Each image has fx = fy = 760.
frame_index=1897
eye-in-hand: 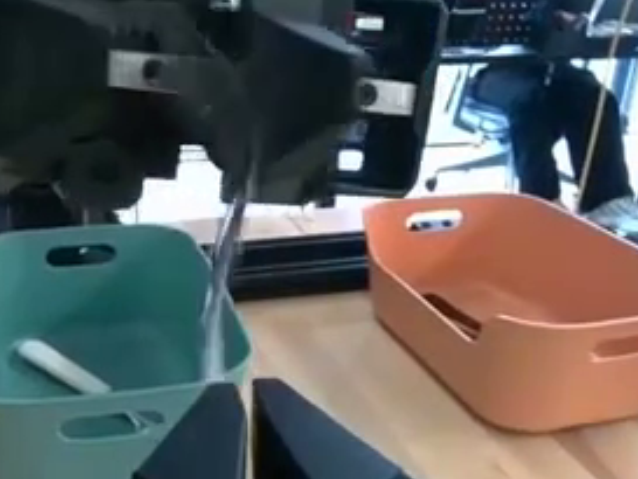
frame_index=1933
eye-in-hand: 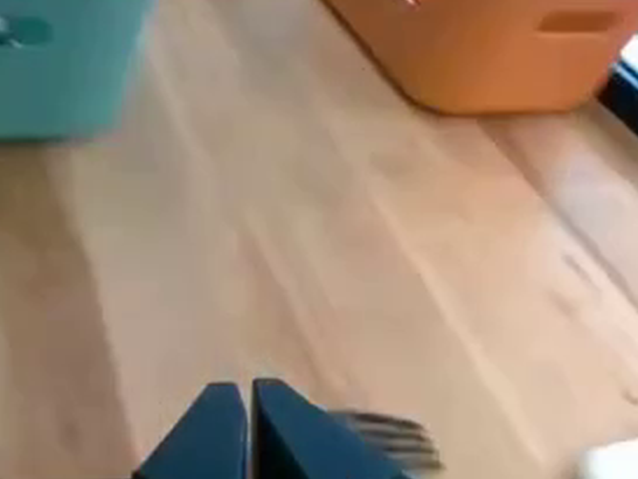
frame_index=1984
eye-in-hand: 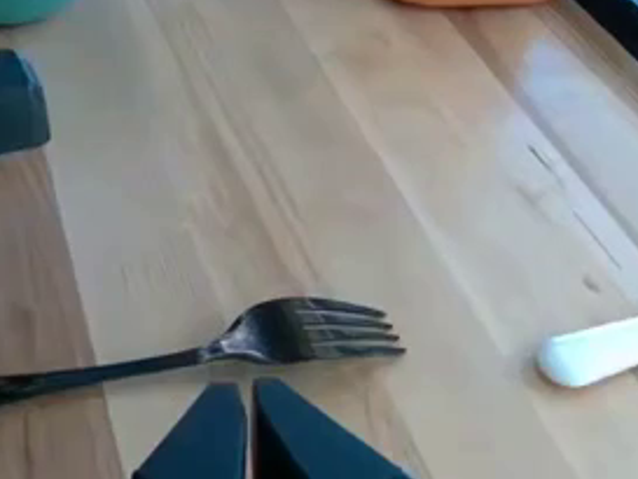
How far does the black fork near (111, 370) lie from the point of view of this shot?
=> 0.214 m
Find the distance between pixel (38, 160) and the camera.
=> 0.266 m
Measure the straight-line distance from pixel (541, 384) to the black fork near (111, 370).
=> 0.142 m
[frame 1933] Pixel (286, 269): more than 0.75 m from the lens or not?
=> no
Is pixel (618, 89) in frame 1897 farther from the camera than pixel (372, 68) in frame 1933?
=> yes
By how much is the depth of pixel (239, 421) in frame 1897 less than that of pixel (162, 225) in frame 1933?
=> 0.225 m
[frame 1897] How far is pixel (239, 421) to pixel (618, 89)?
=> 3.464 m
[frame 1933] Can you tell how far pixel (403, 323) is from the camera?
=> 0.305 m
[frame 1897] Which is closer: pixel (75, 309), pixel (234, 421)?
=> pixel (234, 421)
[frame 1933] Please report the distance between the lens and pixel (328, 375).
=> 0.275 m
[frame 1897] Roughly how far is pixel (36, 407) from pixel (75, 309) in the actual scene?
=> 0.201 m
